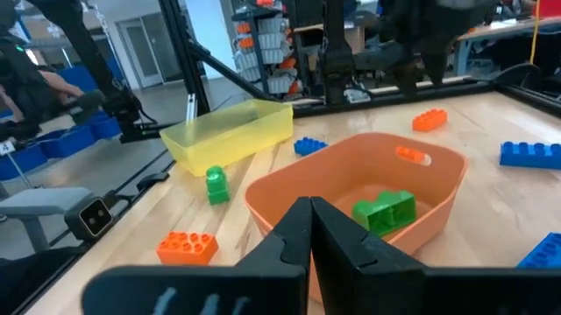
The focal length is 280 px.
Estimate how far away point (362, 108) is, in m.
0.71
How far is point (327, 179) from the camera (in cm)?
37.9
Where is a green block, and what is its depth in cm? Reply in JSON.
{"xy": [384, 213], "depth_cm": 29.6}
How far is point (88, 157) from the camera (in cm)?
336.5
